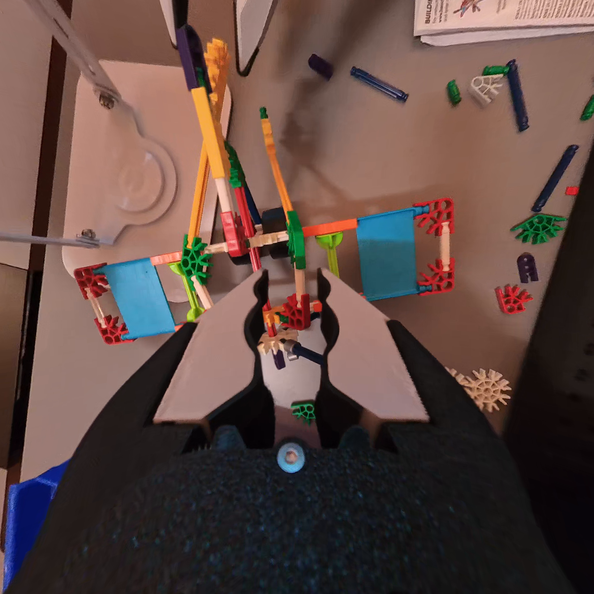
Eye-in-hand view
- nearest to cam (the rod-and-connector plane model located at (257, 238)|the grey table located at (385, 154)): rod-and-connector plane model
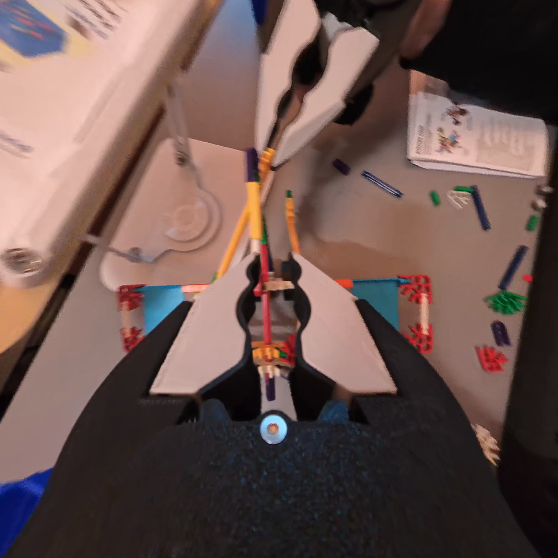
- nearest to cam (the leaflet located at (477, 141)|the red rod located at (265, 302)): red rod
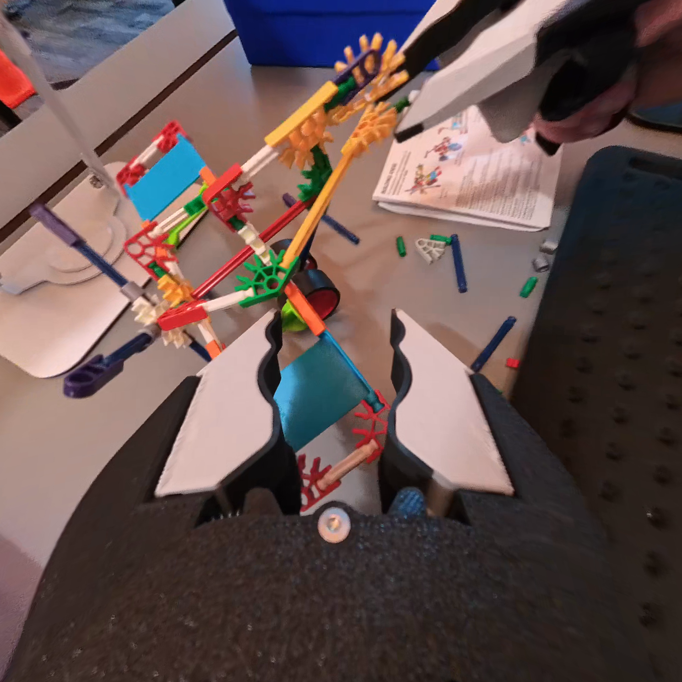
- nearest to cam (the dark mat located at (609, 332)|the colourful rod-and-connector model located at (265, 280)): colourful rod-and-connector model
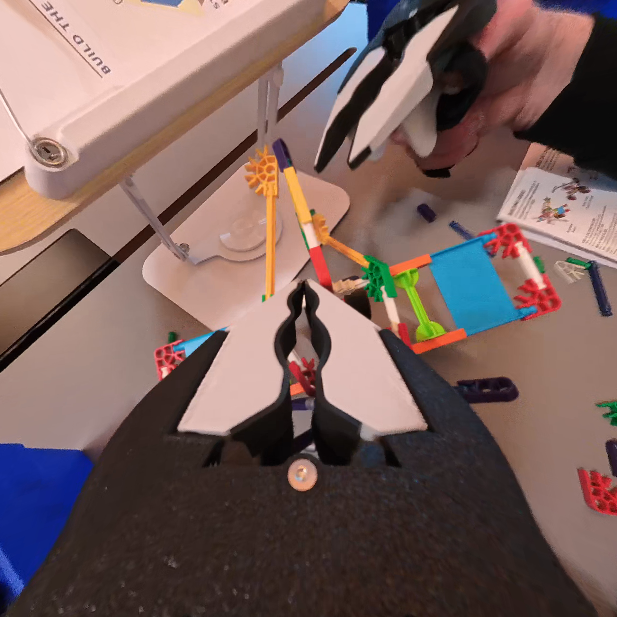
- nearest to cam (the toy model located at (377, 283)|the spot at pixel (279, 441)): toy model located at (377, 283)
